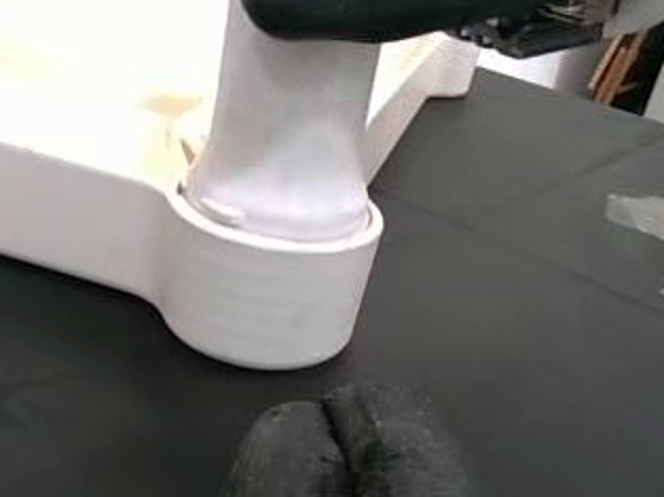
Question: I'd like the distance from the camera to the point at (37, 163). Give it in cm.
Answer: 24.7

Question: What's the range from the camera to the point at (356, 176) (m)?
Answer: 0.237

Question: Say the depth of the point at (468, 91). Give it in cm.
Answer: 63.0

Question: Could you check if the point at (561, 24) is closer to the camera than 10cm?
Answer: no

